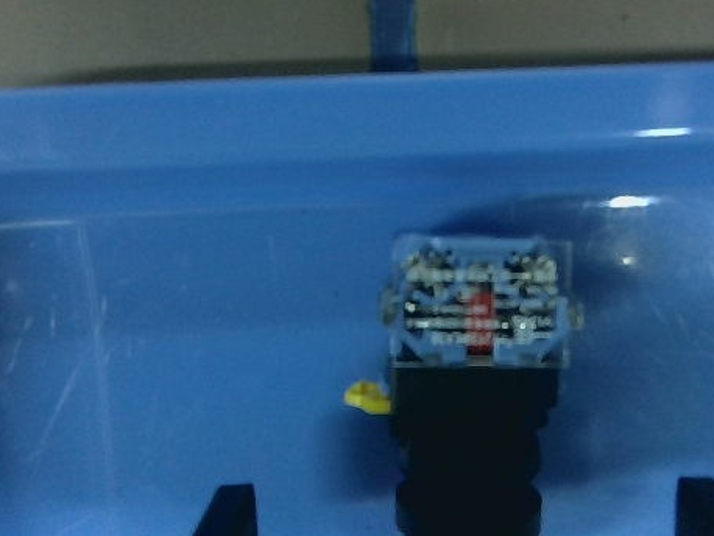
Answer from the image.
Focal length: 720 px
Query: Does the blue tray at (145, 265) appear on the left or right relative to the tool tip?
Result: From what I can see, left.
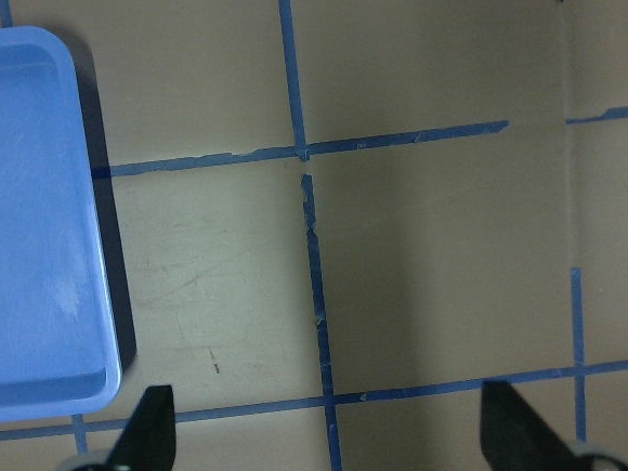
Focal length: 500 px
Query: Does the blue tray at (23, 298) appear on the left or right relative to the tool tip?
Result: From what I can see, left.
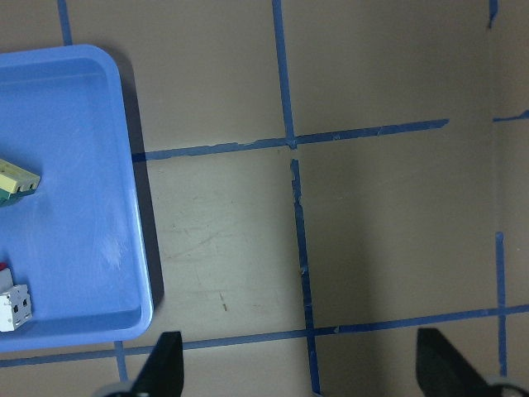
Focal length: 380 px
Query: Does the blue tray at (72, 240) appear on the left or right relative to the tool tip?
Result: From what I can see, left.
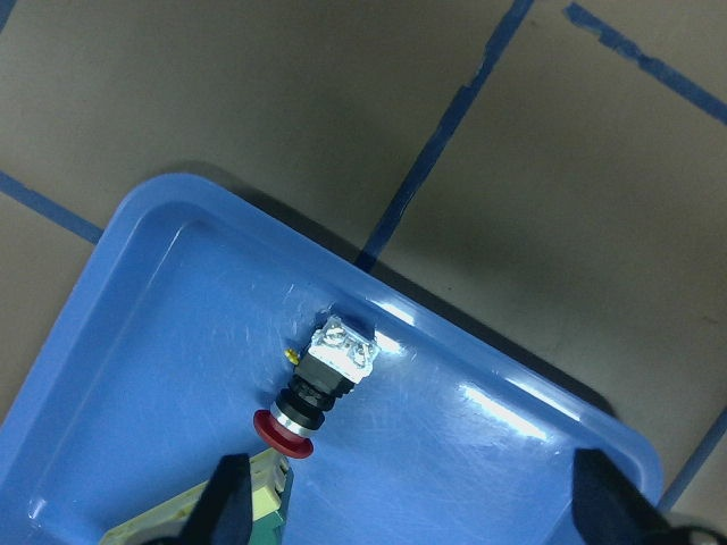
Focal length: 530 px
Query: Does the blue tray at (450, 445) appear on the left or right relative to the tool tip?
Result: From what I can see, right.
